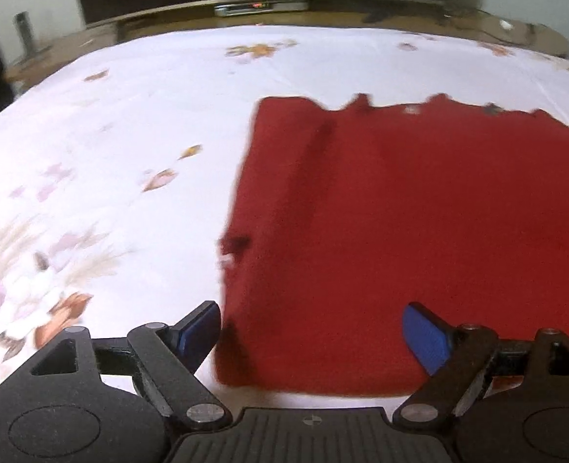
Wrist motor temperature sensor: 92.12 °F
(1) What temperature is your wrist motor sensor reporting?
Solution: 92.12 °F
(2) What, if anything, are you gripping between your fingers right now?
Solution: I'm not gripping anything between my fingers.
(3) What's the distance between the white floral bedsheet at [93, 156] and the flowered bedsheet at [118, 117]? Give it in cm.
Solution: Going straight from the white floral bedsheet at [93, 156] to the flowered bedsheet at [118, 117] covers 7.5cm.
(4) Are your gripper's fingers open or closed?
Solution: Open
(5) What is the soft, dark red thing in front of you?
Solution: It is a piece of red fabric, possibly a garment.
